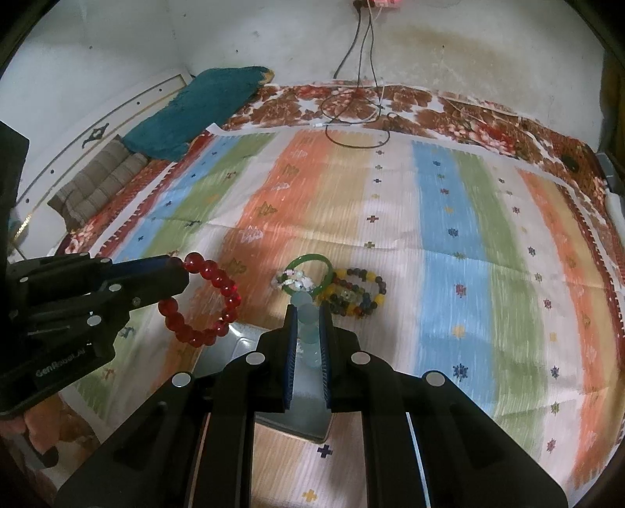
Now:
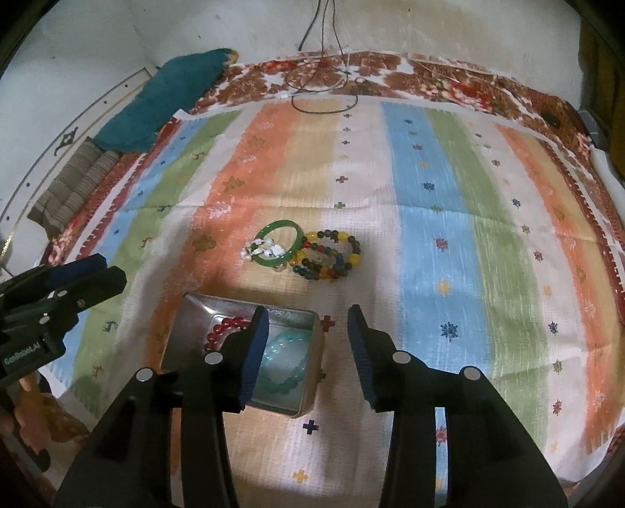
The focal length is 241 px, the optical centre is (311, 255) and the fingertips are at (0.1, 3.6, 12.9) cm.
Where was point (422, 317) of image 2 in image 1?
[437, 358]
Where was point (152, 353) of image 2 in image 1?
[171, 367]
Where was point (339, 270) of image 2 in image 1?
[365, 308]
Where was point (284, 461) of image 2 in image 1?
[295, 481]
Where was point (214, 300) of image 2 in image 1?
[241, 324]
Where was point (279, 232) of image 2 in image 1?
[310, 265]
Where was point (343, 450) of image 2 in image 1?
[353, 476]
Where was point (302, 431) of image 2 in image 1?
[316, 455]
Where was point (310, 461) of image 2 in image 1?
[321, 482]
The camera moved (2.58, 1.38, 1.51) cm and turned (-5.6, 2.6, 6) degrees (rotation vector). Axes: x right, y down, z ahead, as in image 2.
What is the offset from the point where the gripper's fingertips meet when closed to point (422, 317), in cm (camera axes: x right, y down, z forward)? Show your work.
Match in image 1: (437, 358)
Lens distortion: too large to triangulate
Depth by eye ≈ 23.8 cm
Right of the camera ≈ 12.1 cm
Down from the camera ≈ 6.8 cm
From the fingertips = (right, down, depth) - fingertips = (12.1, 6.8, 23.8) - (0.1, 3.6, 12.9) = (12.0, 3.2, 10.9) cm
Would closing now pinch that exact spot? no
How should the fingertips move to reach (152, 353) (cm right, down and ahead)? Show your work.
Match in image 1: (171, 367)
Lens distortion: too large to triangulate
Depth by eye ≈ 24.0 cm
Right of the camera ≈ -20.5 cm
Down from the camera ≈ 12.5 cm
From the fingertips = (right, down, depth) - fingertips = (-20.5, 12.5, 24.0) - (0.1, 3.6, 12.9) = (-20.6, 8.9, 11.1) cm
Would closing now pinch that exact spot? no
